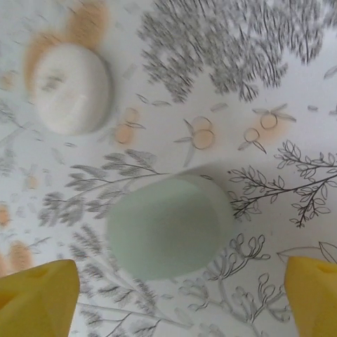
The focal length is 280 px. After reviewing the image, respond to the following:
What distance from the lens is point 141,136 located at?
0.479 ft

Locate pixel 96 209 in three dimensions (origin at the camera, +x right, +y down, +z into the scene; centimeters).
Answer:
(-4.3, 2.5, 16.7)

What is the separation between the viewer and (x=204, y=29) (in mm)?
124

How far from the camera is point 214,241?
10.5 centimetres

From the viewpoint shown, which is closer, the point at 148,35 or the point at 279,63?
the point at 279,63

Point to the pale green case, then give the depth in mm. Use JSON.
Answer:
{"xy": [170, 226], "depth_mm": 112}

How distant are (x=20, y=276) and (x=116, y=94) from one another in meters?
0.10

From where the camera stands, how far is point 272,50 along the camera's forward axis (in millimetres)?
110

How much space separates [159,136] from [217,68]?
0.142 feet

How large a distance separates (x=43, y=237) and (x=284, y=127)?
17.2 cm

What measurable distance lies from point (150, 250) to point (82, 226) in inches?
2.82

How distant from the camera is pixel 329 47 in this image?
0.10 m

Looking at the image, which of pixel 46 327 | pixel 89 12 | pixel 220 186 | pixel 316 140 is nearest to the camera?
pixel 46 327

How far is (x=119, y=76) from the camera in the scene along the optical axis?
0.494 feet

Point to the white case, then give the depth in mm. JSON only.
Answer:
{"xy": [70, 88], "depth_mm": 142}

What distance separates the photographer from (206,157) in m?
0.13

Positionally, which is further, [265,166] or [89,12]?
[89,12]

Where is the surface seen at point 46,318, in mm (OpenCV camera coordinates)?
(-33, 41, 75)

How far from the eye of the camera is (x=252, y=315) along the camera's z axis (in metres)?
0.12
